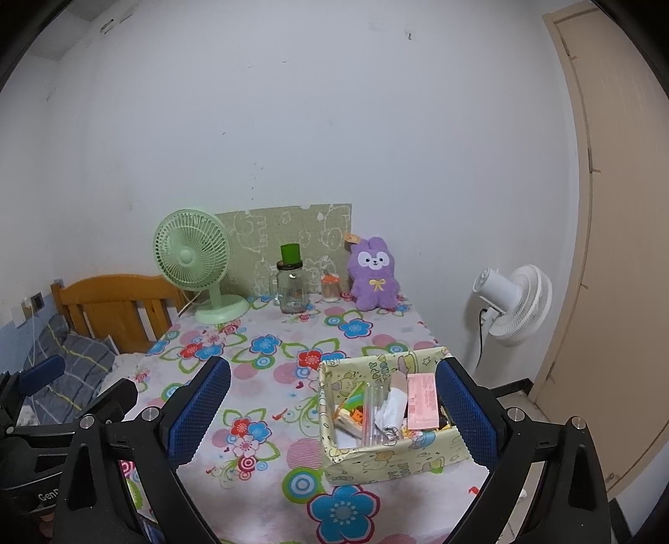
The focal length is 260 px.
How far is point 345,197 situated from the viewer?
0.736 metres

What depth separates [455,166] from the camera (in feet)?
2.314

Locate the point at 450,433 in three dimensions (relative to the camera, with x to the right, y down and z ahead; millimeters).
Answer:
(123, 153, 218)

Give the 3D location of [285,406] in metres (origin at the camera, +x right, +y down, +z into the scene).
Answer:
(-0.077, 0.198, 0.389)

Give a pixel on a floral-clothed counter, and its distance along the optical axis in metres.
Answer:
(268, 335), 0.602 metres

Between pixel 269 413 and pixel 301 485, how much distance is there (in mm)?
144

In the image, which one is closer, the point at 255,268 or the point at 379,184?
the point at 379,184

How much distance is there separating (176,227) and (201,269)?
121 mm

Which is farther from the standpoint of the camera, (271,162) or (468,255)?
(468,255)

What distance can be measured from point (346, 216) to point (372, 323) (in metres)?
0.331

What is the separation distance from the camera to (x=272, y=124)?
2.101 feet

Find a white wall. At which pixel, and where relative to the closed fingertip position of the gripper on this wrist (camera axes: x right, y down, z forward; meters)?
(293,126), offset (-0.117, -0.510, 0.519)

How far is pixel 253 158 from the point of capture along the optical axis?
67.7 cm

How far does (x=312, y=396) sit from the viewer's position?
411 mm

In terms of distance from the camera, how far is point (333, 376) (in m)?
0.354

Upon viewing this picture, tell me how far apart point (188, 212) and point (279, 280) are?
0.981 feet

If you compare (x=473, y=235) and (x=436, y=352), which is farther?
(x=473, y=235)

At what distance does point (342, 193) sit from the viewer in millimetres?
731

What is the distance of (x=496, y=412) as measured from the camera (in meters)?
0.067
